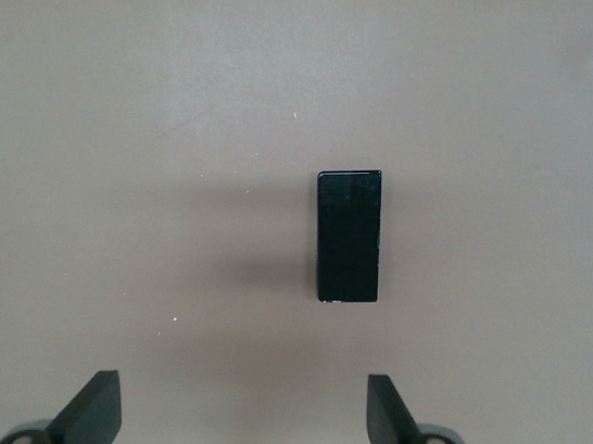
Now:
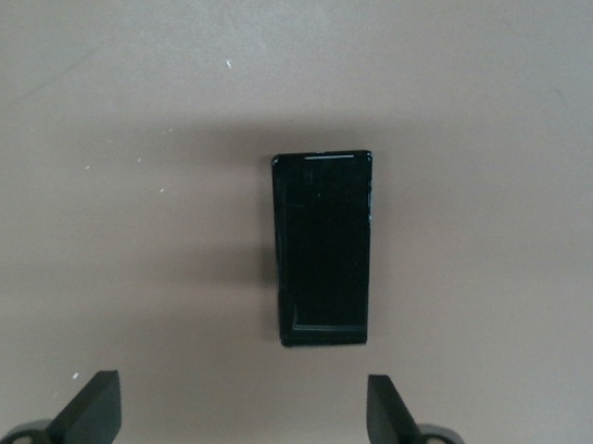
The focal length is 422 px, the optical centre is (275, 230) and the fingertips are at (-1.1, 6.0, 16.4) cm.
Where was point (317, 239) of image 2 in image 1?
[345, 227]
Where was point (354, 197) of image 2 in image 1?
[370, 199]
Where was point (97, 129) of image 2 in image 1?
[211, 152]
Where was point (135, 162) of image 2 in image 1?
[232, 174]
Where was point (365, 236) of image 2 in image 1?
[376, 225]
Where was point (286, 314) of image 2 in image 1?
[321, 280]
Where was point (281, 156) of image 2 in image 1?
[324, 172]
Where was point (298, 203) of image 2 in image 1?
[332, 203]
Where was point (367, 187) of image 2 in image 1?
[378, 193]
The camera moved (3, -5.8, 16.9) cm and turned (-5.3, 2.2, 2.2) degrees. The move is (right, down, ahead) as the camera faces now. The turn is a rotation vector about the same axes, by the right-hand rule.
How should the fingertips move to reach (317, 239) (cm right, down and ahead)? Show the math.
Same point in image 1: (345, 227)
Lens distortion: small
Corrected for the turn = (345, 227) rotated by (5.3, -2.2, -2.2) degrees = (328, 186)
Disparity in y = 186 - 239 = -53 px
Pixels from centre = 186 - 230 = -44 px
Depth = (focal length * move down - pixels from centre * move ahead) / disparity = (422 * (-5.8) - (-44) * 16.9) / (-53) = (-2447.6 - (-743.6)) / (-53) = -1704 / (-53) = 32.2 cm
Right of the camera = (x - centre x) * depth / focal length = (317 - 275) * 32.2 / 422 = 3.2 cm
Down from the camera = (y - centre y) * depth / focal length = (239 - 230) * 32.2 / 422 = 0.7 cm
From the fingertips = (right, down, depth) - fingertips = (3.2, 0.7, 32.2) - (-1.1, 6.0, 16.4) = (4.3, -5.3, 15.8) cm
Is that point where the fingertips would close? no
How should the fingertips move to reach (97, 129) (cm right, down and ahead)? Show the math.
Same point in image 1: (211, 152)
Lens distortion: small
Corrected for the turn = (211, 152) rotated by (5.3, -2.2, -2.2) degrees = (189, 113)
Disparity in x = 189 - 97 = 92 px
Pixels from centre = 189 - 275 = -86 px
Depth = (focal length * move right - pixels from centre * move ahead) / disparity = (422 * 3 - (-86) * 16.9) / 92 = (1266 - (-1453.4)) / 92 = 2719.4 / 92 = 29.6 cm
Right of the camera: about -12.6 cm
Down from the camera: about -7.2 cm
From the fingertips = (right, down, depth) - fingertips = (-12.6, -7.2, 29.6) - (-1.1, 6.0, 16.4) = (-11.5, -13.2, 13.2) cm
Is that point where the fingertips would close? no
